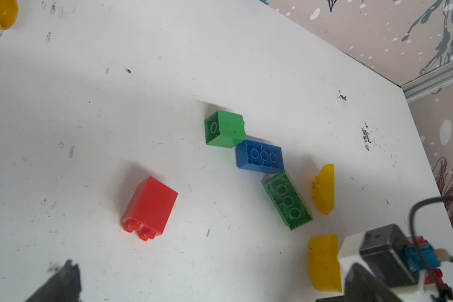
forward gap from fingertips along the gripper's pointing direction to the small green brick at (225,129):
22.1 cm
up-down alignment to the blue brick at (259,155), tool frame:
Down: 10.6 cm
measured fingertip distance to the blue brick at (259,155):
26.4 cm
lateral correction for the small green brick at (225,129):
Right
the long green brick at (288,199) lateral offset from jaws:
Right: 10.0 cm
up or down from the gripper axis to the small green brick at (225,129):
Down
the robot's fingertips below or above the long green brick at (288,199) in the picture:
Below
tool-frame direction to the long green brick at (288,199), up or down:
Down
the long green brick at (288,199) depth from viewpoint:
34.8 cm
